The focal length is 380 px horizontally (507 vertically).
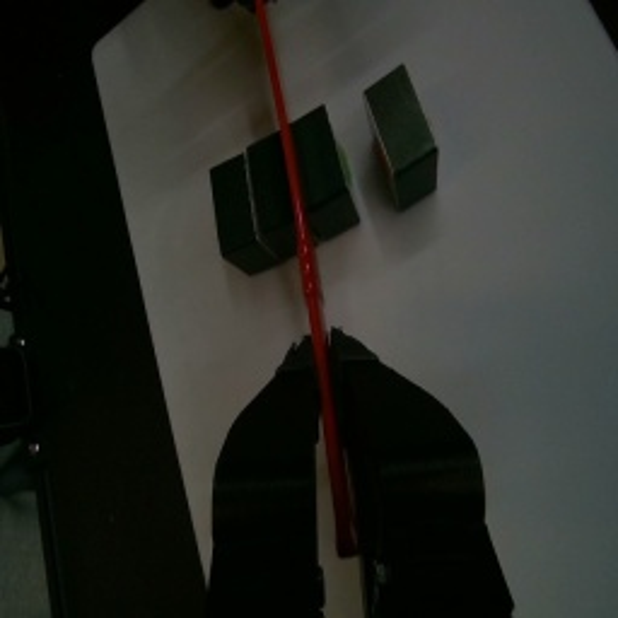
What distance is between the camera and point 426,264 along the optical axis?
0.190 m

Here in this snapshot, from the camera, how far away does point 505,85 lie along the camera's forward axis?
0.190 metres

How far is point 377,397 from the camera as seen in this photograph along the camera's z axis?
94 mm

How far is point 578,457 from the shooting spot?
6.38 inches

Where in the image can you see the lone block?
(401, 129)

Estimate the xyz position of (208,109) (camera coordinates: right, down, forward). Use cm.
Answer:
(-6.3, -9.5, 23.9)

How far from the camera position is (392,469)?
72 millimetres

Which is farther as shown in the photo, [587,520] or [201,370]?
[201,370]

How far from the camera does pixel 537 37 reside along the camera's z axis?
0.189 metres

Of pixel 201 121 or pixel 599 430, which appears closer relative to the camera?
pixel 599 430

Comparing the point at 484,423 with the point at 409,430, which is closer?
the point at 409,430

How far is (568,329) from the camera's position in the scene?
0.556ft

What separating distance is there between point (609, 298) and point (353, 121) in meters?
0.139

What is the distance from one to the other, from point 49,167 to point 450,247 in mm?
276

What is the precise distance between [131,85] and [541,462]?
0.295 metres

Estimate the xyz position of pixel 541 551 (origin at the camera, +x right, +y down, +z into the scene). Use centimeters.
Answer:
(10.0, 7.8, 16.1)

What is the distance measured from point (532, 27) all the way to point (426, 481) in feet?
0.656

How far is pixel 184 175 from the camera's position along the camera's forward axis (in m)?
0.239
